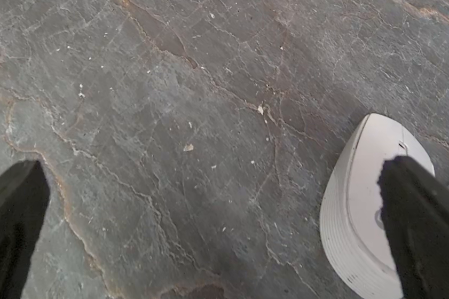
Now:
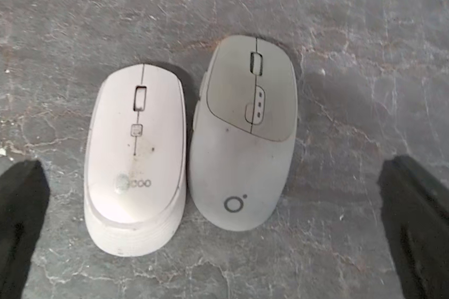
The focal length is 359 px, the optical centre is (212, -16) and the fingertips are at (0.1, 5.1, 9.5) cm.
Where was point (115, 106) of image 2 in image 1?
[381, 148]
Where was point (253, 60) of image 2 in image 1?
out of view
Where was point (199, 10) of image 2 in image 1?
out of view
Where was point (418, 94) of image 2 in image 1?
out of view
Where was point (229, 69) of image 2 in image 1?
out of view
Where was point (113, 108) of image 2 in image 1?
[380, 148]
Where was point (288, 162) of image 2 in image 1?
out of view
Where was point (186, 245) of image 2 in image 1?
out of view
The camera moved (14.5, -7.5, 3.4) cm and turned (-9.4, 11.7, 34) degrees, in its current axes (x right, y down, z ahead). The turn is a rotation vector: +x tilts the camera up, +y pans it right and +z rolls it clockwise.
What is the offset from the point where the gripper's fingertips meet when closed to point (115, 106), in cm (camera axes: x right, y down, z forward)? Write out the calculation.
Match in image 1: (381, 148)
Lens distortion: small
Corrected for the turn = (381, 148) rotated by (9.4, -11.7, -34) degrees = (336, -12)
Shift in x = 336 - 115 = 221 px
Pixels from centre = 336 - 212 = 124 px
Depth = (focal length · move right - pixels from centre · move ahead) / shift = (359 · 14.5 - 124 · 3.4) / 221 = (5205.5 - 421.6) / 221 = 4783.9 / 221 = 21.6 cm
Right of the camera ≈ -5.9 cm
Down from the camera ≈ 6.9 cm
Offset = (right, down, depth) - fingertips = (-5.9, 6.9, 21.6) - (0.1, 5.1, 9.5) = (-6.0, 1.8, 12.1) cm
Between the fingers? no
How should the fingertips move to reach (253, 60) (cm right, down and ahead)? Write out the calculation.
Match in image 1: out of view, so can't triangulate
Depth by eye ≈ 24.0 cm
Right of the camera ≈ 2.7 cm
Down from the camera ≈ 4.7 cm
Offset = (right, down, depth) - fingertips = (2.7, 4.7, 24.0) - (0.1, 5.1, 9.5) = (2.6, -0.4, 14.5) cm
Between the fingers? no
